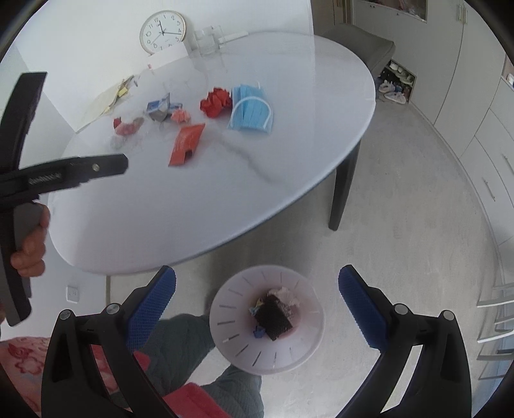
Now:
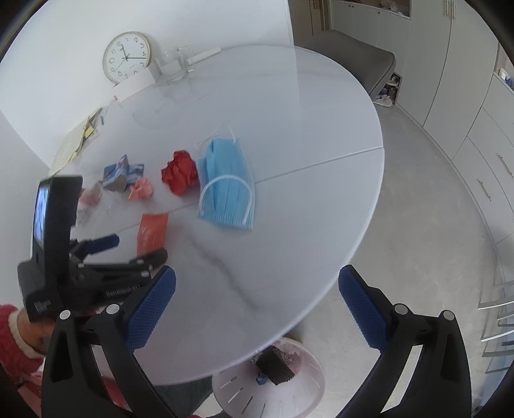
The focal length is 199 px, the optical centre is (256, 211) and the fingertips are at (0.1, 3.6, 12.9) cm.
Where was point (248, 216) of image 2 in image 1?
[267, 123]
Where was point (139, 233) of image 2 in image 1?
[177, 138]
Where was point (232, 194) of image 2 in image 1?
[257, 109]
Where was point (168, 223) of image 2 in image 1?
[203, 131]
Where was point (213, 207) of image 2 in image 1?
[242, 116]
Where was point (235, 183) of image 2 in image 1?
[259, 103]
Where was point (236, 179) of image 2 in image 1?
[260, 101]
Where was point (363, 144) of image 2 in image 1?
[358, 96]
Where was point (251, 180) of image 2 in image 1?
[271, 105]
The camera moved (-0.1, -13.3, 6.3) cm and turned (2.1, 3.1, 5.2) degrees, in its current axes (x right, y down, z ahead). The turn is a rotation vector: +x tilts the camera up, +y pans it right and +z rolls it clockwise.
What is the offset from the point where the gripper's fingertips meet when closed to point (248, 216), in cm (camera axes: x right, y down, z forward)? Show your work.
Same point in image 1: (267, 123)
Lens distortion: too large to triangulate
Depth ~ 23.5 cm
Right of the camera = (x - centre x) * depth / focal length = (248 - 256) * 23.5 / 199 = -0.9 cm
Down from the camera = (y - centre y) * depth / focal length = (216 - 211) * 23.5 / 199 = 0.6 cm
From the fingertips = (right, down, depth) - fingertips = (-0.9, 0.6, 23.5) - (0.1, 3.6, 12.9) = (-1.0, -3.0, 10.6) cm
Would closing now pinch that exact spot? no
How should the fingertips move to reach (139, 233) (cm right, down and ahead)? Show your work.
Same point in image 1: (177, 138)
Lens distortion: too large to triangulate
Depth ~ 23.8 cm
Right of the camera ~ -16.0 cm
Down from the camera ~ 2.9 cm
From the fingertips = (right, down, depth) - fingertips = (-16.0, 2.9, 23.8) - (0.1, 3.6, 12.9) = (-16.1, -0.7, 10.9) cm
Would closing now pinch that exact spot? no
